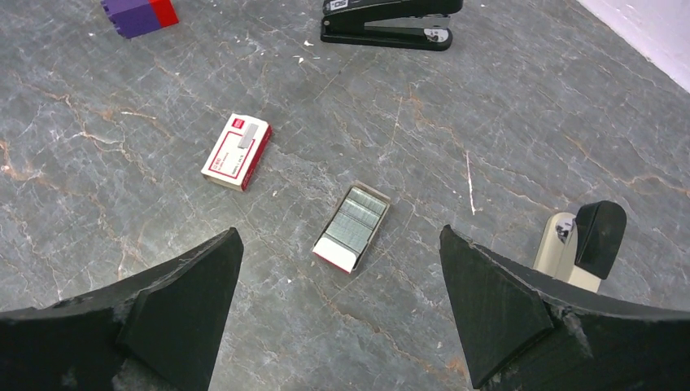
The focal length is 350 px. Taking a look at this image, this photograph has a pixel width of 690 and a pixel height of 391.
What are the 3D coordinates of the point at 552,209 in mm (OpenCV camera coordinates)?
(205, 13, 342)

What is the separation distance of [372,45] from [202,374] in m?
0.38

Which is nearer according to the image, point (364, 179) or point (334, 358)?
point (334, 358)

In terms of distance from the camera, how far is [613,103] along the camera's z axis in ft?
1.32

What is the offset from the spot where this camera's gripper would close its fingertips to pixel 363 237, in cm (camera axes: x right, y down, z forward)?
(1.9, 1.8, 15.4)

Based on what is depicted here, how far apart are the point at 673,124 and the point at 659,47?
0.11 metres

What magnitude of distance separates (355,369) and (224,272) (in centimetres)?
18.7

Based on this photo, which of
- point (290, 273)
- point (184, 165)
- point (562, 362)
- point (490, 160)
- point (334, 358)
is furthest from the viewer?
point (490, 160)

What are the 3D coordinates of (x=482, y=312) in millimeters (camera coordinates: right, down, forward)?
(42, 35, 105)

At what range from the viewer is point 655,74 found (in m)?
0.42

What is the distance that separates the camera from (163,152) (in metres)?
0.33

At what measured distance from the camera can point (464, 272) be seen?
12.0cm

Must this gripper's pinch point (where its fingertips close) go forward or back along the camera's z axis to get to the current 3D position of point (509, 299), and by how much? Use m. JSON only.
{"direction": "back", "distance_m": 0.062}

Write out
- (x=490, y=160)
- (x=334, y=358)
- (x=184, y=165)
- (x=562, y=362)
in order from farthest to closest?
(x=490, y=160) → (x=184, y=165) → (x=334, y=358) → (x=562, y=362)

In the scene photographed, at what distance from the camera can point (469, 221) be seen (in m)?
0.33

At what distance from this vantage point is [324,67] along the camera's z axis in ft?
1.25

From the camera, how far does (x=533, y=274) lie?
0.314 ft

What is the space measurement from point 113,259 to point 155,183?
71mm

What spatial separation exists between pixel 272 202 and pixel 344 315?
0.381 ft

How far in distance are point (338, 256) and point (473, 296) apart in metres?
0.18

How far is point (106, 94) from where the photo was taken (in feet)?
1.13

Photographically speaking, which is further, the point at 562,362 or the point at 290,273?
the point at 290,273

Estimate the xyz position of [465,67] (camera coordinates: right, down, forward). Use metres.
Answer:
(0.140, -0.148, 0.400)

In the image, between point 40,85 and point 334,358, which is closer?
point 334,358

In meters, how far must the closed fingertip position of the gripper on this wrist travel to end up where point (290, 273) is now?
0.16

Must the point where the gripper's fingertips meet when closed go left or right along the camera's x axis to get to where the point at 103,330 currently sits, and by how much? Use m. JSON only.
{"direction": "left", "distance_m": 0.042}

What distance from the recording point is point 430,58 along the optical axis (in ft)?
1.31
